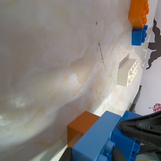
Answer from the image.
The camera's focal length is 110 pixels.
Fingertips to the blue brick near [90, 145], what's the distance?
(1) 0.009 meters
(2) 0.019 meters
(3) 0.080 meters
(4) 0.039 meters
(2)
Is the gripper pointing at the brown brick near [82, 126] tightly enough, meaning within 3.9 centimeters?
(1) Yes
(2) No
(1)
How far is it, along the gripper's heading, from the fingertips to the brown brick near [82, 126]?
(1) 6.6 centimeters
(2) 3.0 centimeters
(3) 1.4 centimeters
(3)
